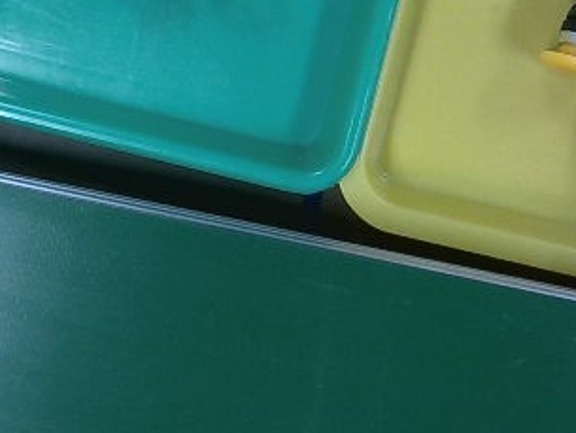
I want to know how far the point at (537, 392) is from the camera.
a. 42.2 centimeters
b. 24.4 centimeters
a

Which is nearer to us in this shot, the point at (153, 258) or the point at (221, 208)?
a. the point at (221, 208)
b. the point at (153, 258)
b

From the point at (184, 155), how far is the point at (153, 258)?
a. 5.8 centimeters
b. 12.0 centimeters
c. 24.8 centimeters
a

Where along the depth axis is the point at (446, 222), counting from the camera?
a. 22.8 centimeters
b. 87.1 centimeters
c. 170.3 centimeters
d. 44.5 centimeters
d

